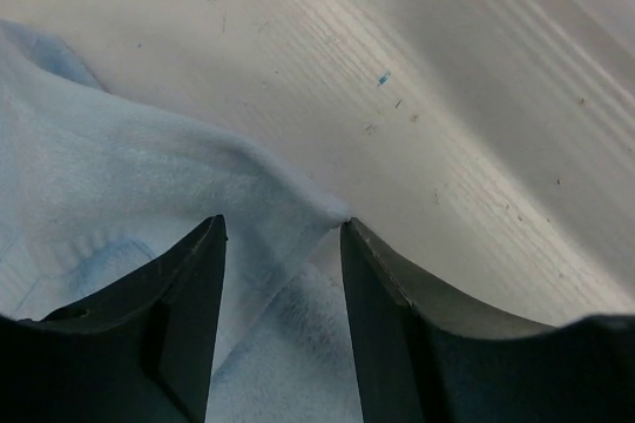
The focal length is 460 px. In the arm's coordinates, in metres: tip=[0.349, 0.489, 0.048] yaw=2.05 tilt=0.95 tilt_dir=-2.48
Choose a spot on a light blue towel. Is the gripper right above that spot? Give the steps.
Light blue towel: at (59, 183)
Spot straight below the gripper: (298, 224)
Error right in the image ≈ -0.079 m
Error up in the image ≈ 0.014 m
Image right, in the arm's axes = (cos(yaw), sin(yaw)) = (cos(2.05), sin(2.05)) = (-0.461, 0.887)
Image up, in the arm's axes = (-sin(yaw), cos(yaw)) = (-0.887, -0.461)
Move = error right * image right + error up * image up = -0.079 * (-0.461, 0.887) + 0.014 * (-0.887, -0.461) = (0.024, -0.077) m
Target = tip + move = (0.349, 0.489) + (0.024, -0.077) = (0.373, 0.412) m
Distance to move = sqrt(0.024^2 + (-0.077)^2) = 0.081 m
Lined up (within 0.02 m)? 0.081 >= 0.02, so no
